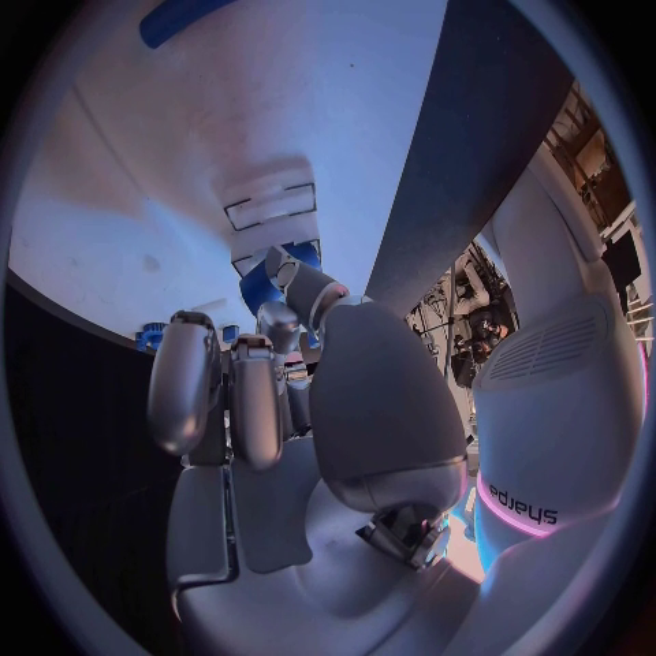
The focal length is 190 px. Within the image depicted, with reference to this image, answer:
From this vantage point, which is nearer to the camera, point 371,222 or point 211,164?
point 211,164

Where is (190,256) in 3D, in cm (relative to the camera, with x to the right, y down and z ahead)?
(-11.2, -4.8, 12.7)

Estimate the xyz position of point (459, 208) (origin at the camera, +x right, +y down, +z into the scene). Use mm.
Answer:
(140, -97, 141)

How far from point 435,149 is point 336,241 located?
0.10 m

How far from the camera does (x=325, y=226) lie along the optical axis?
14.1 centimetres

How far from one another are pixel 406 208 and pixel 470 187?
0.231 ft

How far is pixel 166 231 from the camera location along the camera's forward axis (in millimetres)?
98

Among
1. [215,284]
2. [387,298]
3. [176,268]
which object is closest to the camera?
[176,268]

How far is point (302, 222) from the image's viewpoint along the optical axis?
0.11 m

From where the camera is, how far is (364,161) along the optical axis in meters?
0.10

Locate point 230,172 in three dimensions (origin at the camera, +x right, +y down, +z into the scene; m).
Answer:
(-0.054, -0.072, 0.085)

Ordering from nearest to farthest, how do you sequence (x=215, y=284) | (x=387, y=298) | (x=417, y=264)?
(x=215, y=284), (x=417, y=264), (x=387, y=298)

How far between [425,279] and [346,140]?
240 millimetres

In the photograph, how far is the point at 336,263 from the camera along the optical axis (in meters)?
0.19

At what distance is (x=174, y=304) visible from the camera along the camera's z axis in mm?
172

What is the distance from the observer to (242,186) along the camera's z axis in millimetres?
93

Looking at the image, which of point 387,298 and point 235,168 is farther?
point 387,298

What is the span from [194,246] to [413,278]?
0.28m

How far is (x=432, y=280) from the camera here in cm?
27.6

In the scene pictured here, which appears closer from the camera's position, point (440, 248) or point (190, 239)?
point (190, 239)

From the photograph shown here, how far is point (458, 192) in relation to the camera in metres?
0.12

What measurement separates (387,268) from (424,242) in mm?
53

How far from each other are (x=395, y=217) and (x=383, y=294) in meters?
0.15
